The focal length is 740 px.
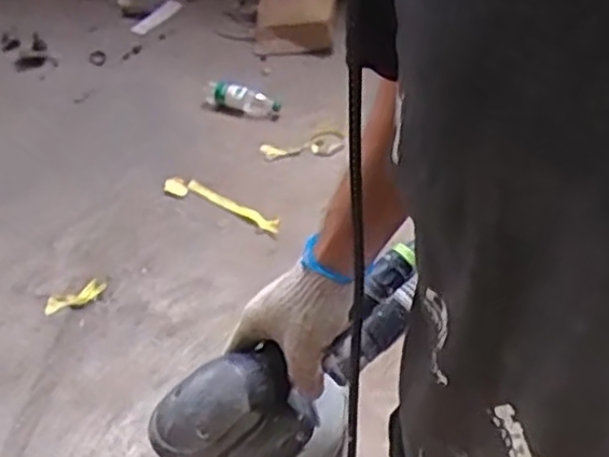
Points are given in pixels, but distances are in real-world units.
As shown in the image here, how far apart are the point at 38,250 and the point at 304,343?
3.585 feet

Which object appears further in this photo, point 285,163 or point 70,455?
point 285,163

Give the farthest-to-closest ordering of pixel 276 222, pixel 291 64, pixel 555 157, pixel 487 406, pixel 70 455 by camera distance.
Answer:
pixel 291 64 > pixel 276 222 > pixel 70 455 > pixel 487 406 > pixel 555 157

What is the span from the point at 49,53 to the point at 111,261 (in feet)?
1.945

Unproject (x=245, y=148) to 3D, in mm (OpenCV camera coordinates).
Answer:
(-125, -170, 1574)

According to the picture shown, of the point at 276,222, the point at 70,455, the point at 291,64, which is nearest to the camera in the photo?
the point at 70,455

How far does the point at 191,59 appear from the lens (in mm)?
1719

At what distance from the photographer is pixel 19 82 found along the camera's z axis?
1662 mm

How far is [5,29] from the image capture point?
1.775 meters

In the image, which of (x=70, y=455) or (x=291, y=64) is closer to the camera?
(x=70, y=455)

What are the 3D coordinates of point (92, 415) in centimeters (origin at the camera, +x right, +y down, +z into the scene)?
(-35.2, 31.0, 124.4)

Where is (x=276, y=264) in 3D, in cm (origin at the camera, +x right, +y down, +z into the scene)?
(-5.5, 7.1, 145.5)

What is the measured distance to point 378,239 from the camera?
1.724 ft

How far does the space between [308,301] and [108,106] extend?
4.050ft

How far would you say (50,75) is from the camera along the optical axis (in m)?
1.672

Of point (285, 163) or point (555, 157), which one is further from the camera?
point (285, 163)

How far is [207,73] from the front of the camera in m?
1.696

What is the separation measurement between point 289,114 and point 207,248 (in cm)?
36.2

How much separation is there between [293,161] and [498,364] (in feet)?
4.237

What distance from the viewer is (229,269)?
1.409 m

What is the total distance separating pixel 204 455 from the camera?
1.678 ft

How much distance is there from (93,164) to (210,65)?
36.9 centimetres

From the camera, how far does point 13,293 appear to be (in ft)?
4.666
